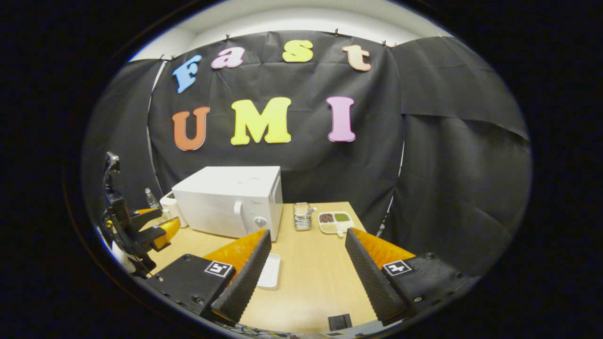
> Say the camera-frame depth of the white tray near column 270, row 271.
approx. 36.6 cm
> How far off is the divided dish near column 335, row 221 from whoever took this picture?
approx. 65.0 cm
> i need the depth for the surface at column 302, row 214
approx. 62.6 cm
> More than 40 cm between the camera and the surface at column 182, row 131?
yep
